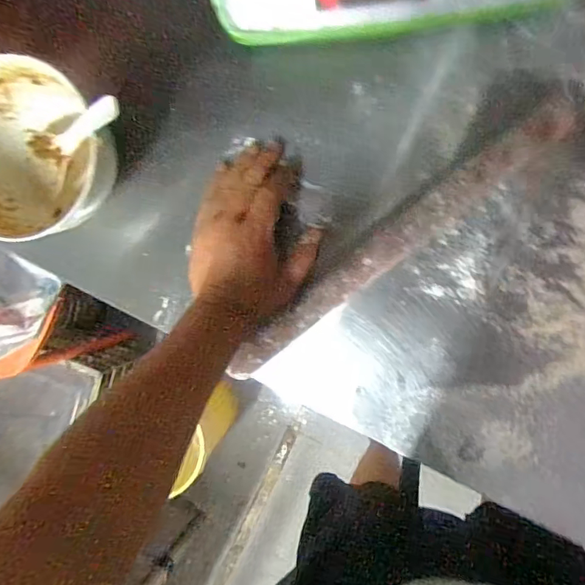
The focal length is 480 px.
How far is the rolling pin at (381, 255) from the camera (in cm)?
43.9
